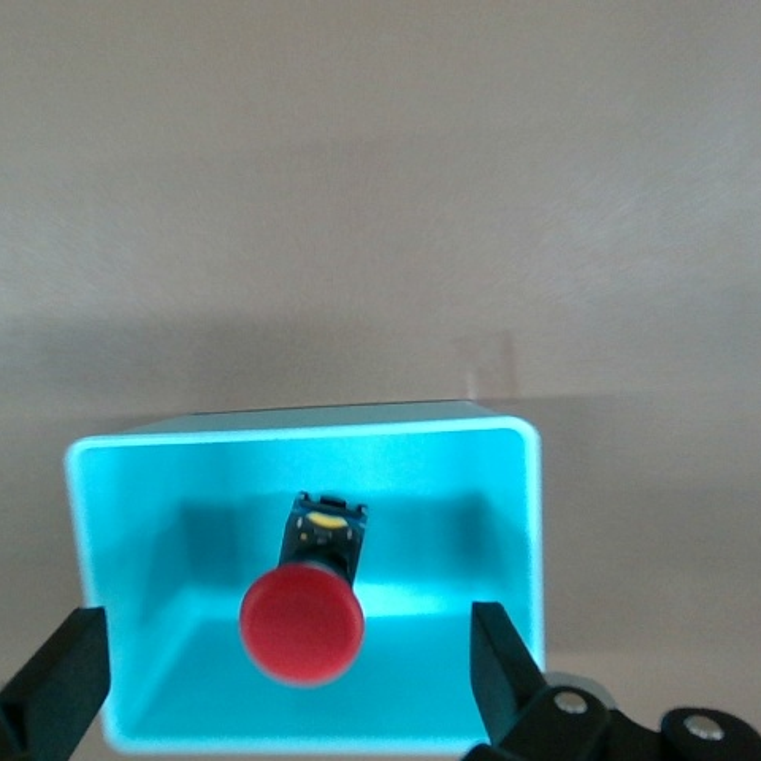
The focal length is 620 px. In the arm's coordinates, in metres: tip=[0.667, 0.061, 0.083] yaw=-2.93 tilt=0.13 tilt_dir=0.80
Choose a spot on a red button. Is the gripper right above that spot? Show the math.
Red button: at (300, 619)
Going straight down, the gripper lands at: (302, 590)
Gap right in the image ~ -0.001 m
Gap up in the image ~ -0.009 m
Image right, in the arm's axes = (cos(yaw), sin(yaw)) = (cos(-2.93), sin(-2.93)) = (-0.978, -0.210)
Image up, in the arm's axes = (-sin(yaw), cos(yaw)) = (0.210, -0.978)
Move = gap right * image right + gap up * image up = -0.001 * (-0.978, -0.210) + (-0.009) * (0.210, -0.978) = (-0.001, 0.009) m
Goal = tip + move = (0.667, 0.061) + (-0.001, 0.009) = (0.666, 0.070) m
Distance to move = sqrt((-0.001)**2 + 0.009**2) = 0.009 m
Lined up (within 0.02 m)? 0.009 < 0.02, so yes
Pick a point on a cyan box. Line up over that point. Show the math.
Cyan box: at (184, 498)
Going straight down, the gripper lands at: (302, 590)
Gap right in the image ~ -0.062 m
Gap up in the image ~ 0.001 m
Image right, in the arm's axes = (cos(yaw), sin(yaw)) = (cos(-2.93), sin(-2.93)) = (-0.978, -0.210)
Image up, in the arm's axes = (-sin(yaw), cos(yaw)) = (0.210, -0.978)
Move = gap right * image right + gap up * image up = -0.062 * (-0.978, -0.210) + 0.001 * (0.210, -0.978) = (0.061, 0.012) m
Goal = tip + move = (0.667, 0.061) + (0.061, 0.012) = (0.728, 0.073) m
Distance to move = sqrt(0.061**2 + 0.012**2) = 0.062 m
Lined up to begin with (within 0.02 m)? 0.062 >= 0.02, so no
